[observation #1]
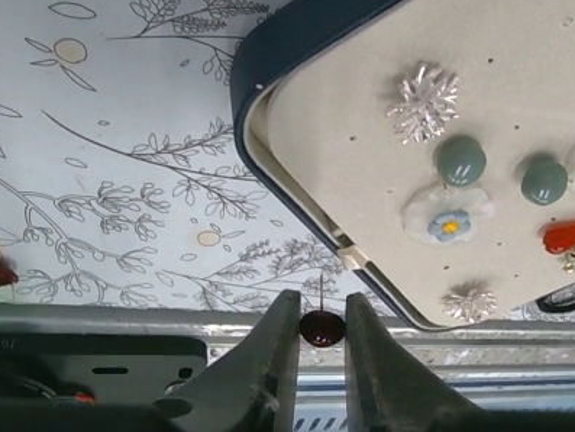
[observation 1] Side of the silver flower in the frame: right.
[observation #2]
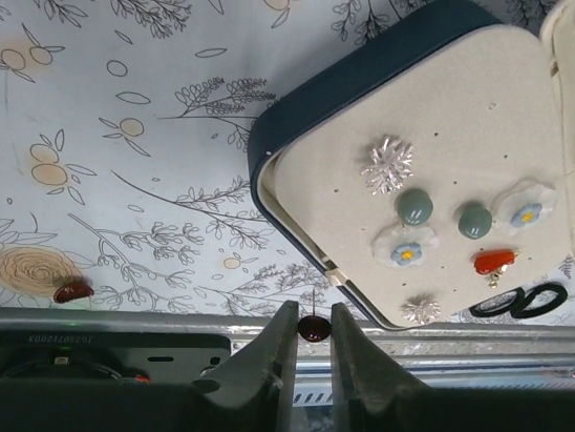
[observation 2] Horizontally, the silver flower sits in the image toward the right.
